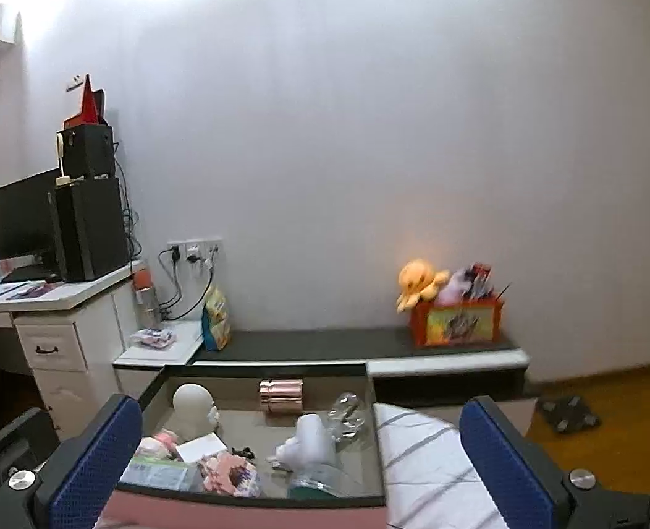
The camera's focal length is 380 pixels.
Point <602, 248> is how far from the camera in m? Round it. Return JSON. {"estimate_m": 1.4}
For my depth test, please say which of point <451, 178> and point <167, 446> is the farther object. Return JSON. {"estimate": "point <451, 178>"}
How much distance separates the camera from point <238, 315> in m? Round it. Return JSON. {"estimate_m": 1.5}
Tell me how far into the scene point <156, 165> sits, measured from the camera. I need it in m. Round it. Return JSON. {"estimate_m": 1.4}
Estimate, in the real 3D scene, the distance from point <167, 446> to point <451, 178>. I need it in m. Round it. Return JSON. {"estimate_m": 1.3}
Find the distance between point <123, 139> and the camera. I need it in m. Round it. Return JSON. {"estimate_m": 1.4}
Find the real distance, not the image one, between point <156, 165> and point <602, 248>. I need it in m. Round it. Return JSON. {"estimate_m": 1.9}
